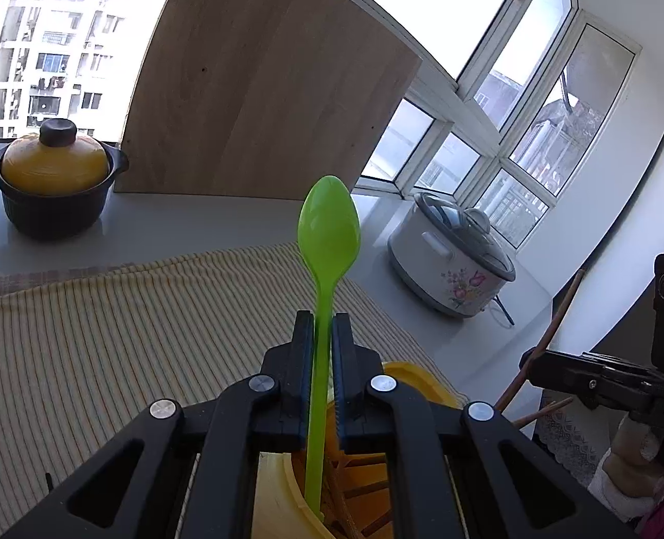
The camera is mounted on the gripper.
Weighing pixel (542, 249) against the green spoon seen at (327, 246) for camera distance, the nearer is the green spoon seen at (327, 246).
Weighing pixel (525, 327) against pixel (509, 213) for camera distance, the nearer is pixel (525, 327).
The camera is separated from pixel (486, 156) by 1519 mm.
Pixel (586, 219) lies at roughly 1239 mm from the camera.
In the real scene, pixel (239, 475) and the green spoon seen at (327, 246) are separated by 97 mm, point to point.
